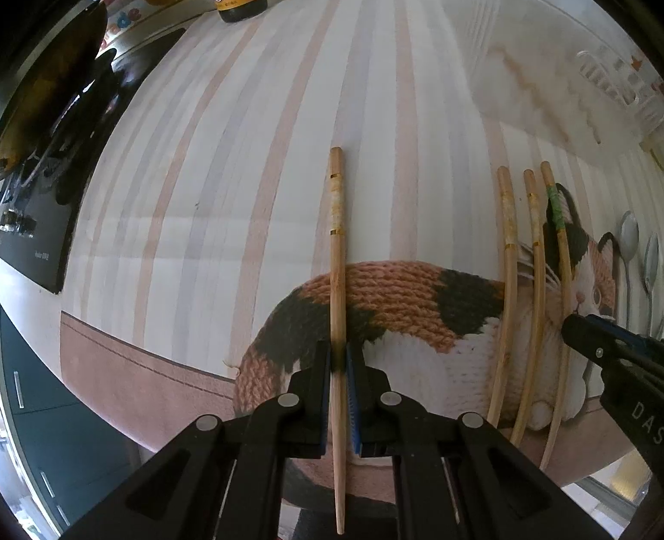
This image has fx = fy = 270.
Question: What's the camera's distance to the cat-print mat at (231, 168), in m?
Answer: 0.15 metres

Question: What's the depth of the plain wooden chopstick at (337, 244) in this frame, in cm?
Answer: 13 centimetres

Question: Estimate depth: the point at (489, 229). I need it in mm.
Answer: 130 millimetres

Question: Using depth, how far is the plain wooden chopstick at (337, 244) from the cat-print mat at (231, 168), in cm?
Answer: 9 centimetres

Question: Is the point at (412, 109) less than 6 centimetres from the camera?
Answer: No

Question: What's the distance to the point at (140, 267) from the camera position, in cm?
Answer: 15 centimetres

